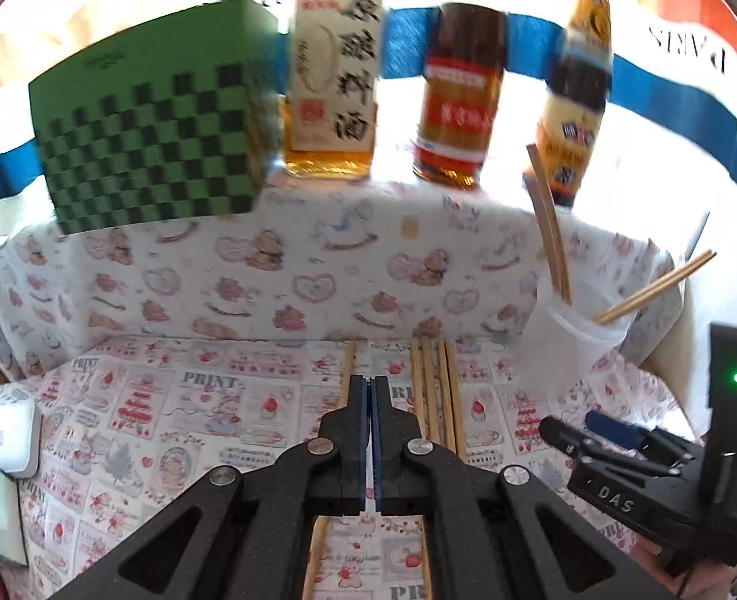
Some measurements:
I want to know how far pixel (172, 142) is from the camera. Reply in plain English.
The range from the camera to pixel (172, 142) is 5.3 in.
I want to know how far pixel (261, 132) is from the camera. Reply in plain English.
The range from the camera to pixel (261, 132) is 6.7 in.
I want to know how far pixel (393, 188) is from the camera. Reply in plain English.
The range from the camera to pixel (393, 188) is 8.4 in.
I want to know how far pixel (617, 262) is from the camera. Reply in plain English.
The range from the camera to pixel (617, 262) is 10.3 in.
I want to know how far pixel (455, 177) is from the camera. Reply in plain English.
The range from the camera to pixel (455, 177) is 9.0 in.
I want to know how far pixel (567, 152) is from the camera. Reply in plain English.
The range from the camera to pixel (567, 152) is 7.9 in.
